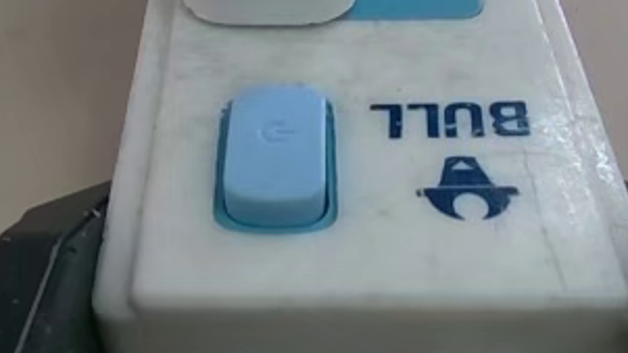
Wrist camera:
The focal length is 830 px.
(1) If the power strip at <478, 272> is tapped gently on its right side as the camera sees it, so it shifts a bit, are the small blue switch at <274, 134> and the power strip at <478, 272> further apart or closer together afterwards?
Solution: closer together
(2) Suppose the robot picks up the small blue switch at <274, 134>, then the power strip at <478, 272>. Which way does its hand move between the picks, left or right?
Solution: right
